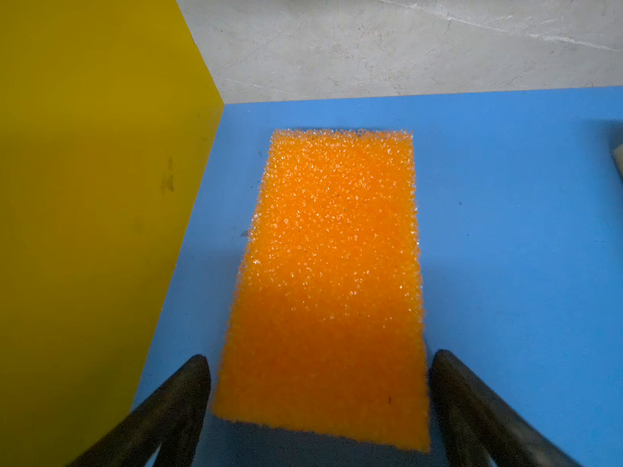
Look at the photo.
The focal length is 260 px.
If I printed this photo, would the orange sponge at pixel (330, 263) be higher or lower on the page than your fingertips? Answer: Higher
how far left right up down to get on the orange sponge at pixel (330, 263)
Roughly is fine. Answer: Right 4 mm; up 29 mm
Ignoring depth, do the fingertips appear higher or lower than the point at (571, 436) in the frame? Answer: Higher
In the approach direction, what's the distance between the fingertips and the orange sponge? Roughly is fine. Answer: 22 mm
